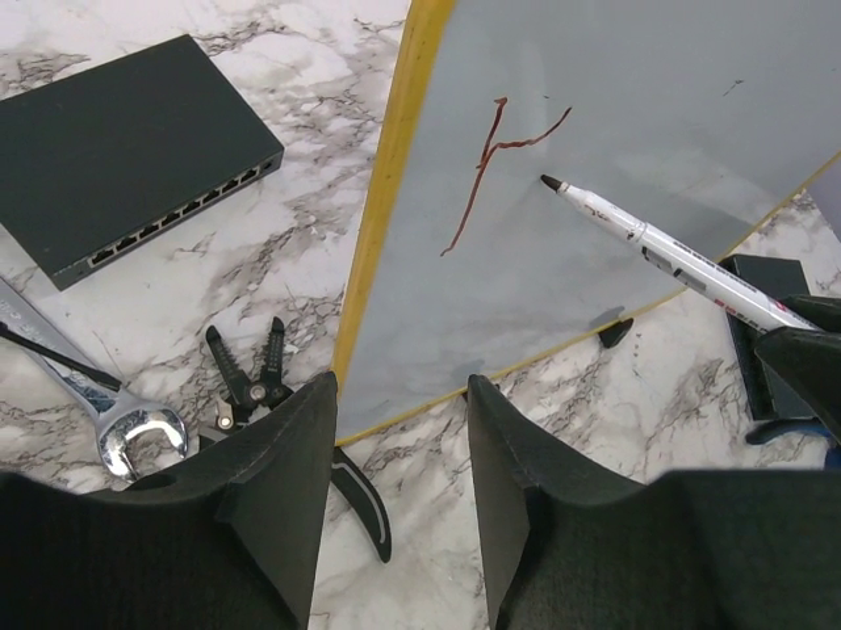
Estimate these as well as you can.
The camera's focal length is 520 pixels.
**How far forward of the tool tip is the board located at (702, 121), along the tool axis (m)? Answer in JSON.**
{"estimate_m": 0.099}

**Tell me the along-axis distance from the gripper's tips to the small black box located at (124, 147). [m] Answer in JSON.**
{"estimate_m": 0.193}

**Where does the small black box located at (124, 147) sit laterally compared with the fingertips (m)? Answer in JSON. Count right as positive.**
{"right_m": -0.172}

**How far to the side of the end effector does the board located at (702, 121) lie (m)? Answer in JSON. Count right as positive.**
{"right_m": 0.111}

